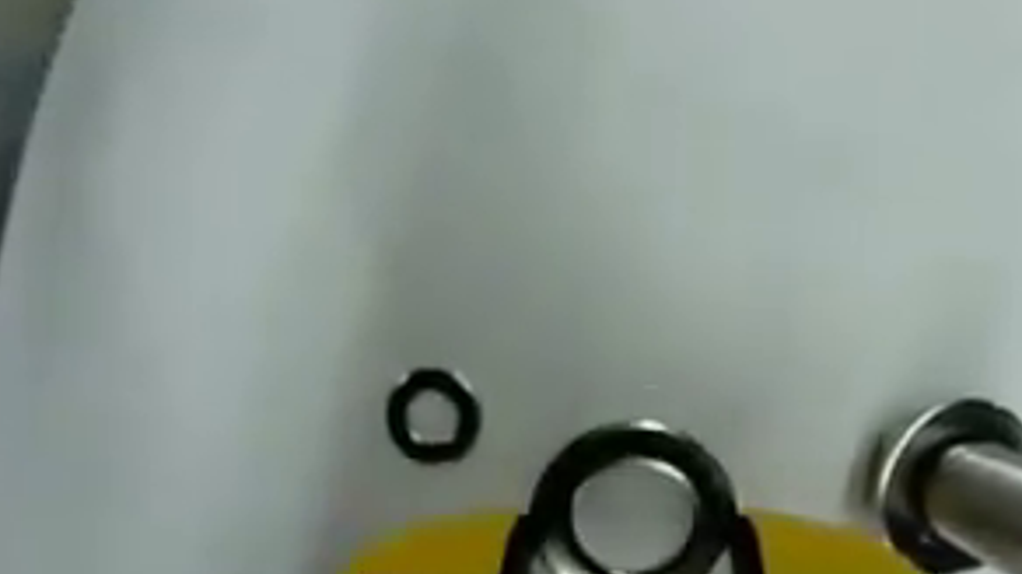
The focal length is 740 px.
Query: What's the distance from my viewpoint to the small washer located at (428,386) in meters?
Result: The small washer located at (428,386) is at a depth of 0.138 m.
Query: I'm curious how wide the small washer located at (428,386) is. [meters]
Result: The small washer located at (428,386) is approximately 0.018 m in width.
